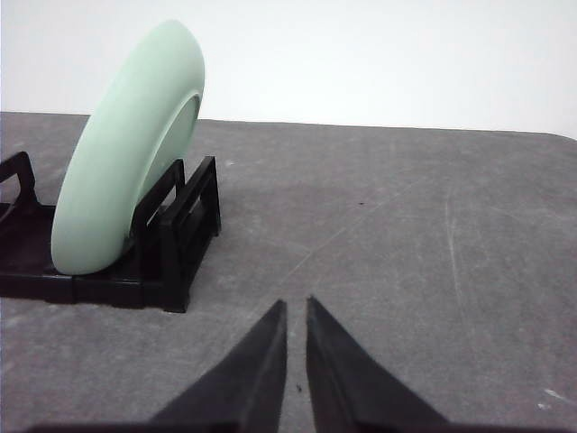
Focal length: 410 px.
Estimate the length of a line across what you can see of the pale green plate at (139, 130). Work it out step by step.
Physical size ≈ 17.3 cm
Edge pixels: (55, 266), (195, 41)
Size in pixels = √((195 − 55)² + (266 − 41)²) = 265 px
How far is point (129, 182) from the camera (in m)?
0.24
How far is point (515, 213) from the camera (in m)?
0.45
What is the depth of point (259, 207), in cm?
44.4
